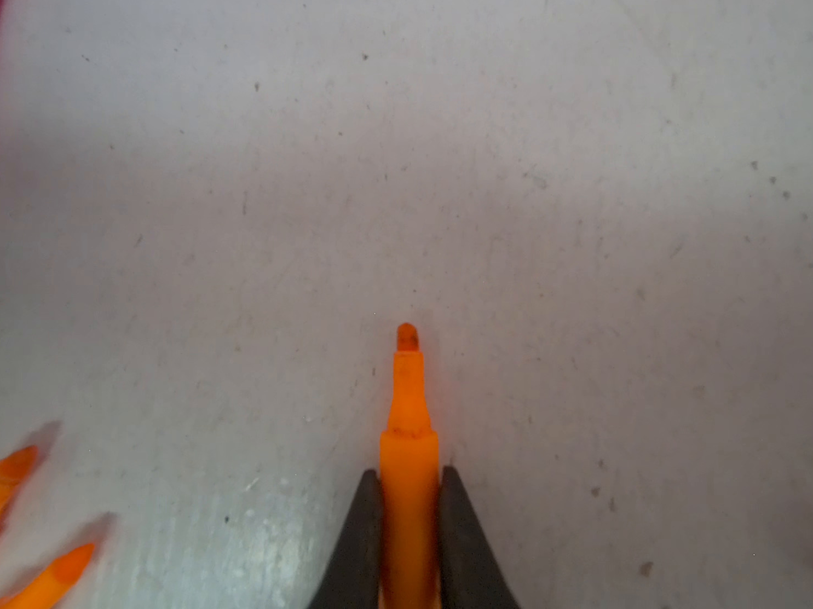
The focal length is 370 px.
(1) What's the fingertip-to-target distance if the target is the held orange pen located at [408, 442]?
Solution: 0.016 m, roughly.
